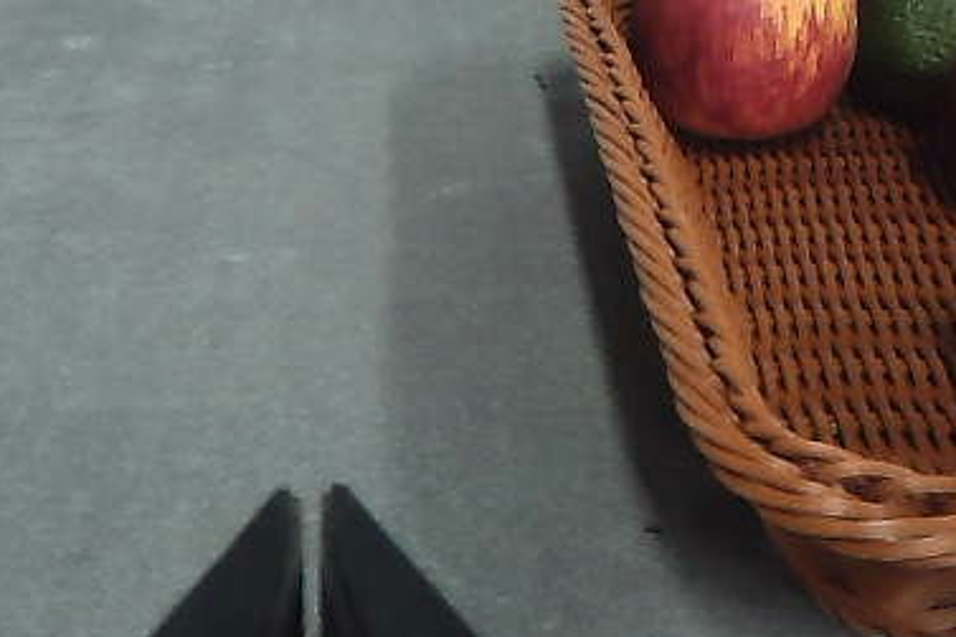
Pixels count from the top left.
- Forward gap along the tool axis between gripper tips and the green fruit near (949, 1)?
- about 0.269 metres
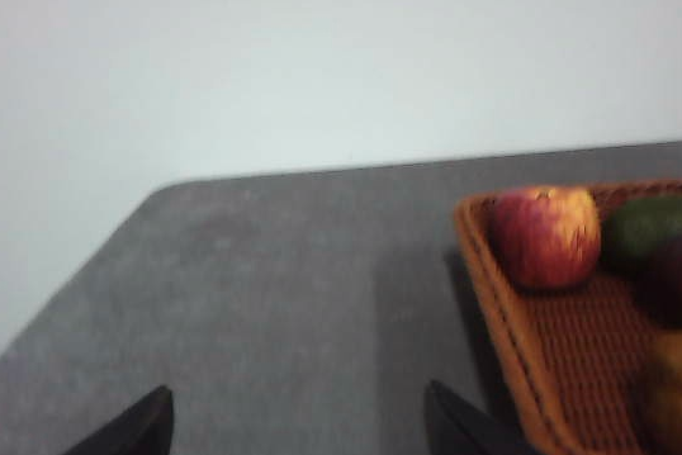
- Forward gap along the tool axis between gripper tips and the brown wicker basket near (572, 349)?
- about 0.201 metres
